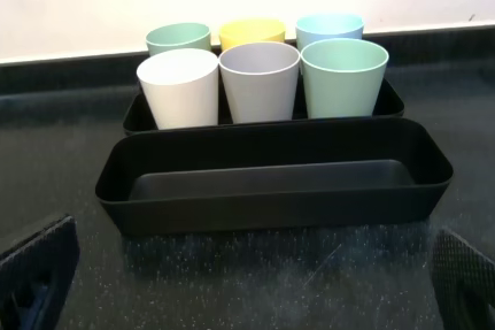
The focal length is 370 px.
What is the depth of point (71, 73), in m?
0.483
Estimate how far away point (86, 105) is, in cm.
47.1
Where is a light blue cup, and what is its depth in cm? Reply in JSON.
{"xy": [319, 25], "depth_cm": 41.9}
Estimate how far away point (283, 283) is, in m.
0.245
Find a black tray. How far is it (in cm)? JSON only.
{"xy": [332, 171], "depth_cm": 32.7}
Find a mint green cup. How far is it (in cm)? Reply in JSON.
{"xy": [353, 86], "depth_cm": 30.2}
